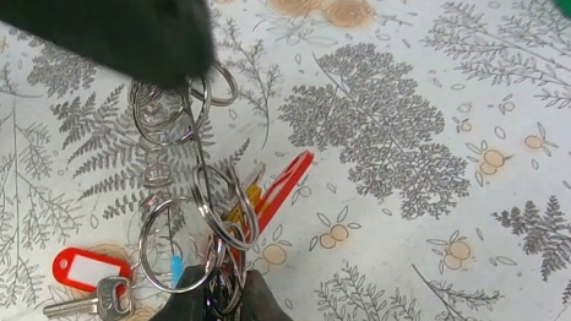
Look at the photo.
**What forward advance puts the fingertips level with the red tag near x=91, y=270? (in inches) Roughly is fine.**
around 3 inches

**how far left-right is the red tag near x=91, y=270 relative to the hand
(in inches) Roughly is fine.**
left 3 inches

